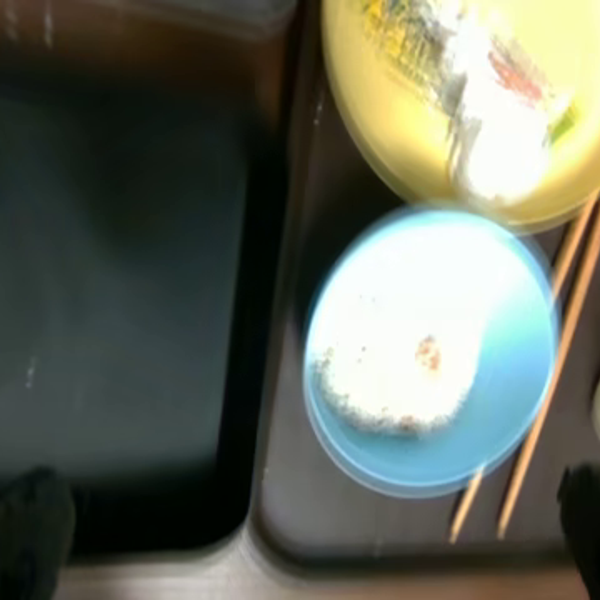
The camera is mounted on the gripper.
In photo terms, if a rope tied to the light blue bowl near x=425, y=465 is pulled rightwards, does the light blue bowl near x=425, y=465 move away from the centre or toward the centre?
away from the centre
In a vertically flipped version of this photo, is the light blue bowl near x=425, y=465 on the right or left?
right
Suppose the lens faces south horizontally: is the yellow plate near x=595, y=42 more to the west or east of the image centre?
west
